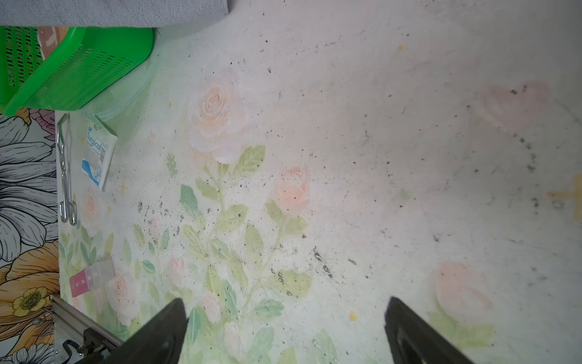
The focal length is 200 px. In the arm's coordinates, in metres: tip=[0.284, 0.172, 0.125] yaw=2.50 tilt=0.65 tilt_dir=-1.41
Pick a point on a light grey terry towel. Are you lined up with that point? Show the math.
Light grey terry towel: at (130, 18)
Going straight down, the gripper lands at: (340, 244)
Gap right in the image ≈ -0.221 m
Gap up in the image ≈ 0.229 m
Image right, in the arm's axes = (cos(yaw), sin(yaw)) = (cos(2.50), sin(2.50)) = (-0.801, 0.598)
Image up, in the arm's axes = (-sin(yaw), cos(yaw)) = (-0.598, -0.801)
Move = gap right × image right + gap up × image up = -0.221 × (-0.801, 0.598) + 0.229 × (-0.598, -0.801) = (0.040, -0.316) m
Target = tip + move = (0.284, 0.172) + (0.040, -0.316) = (0.324, -0.144) m
Distance to move = √(0.040² + (-0.316)²) = 0.319 m
Lined up (within 0.02 m)? 0.319 ≥ 0.02, so no
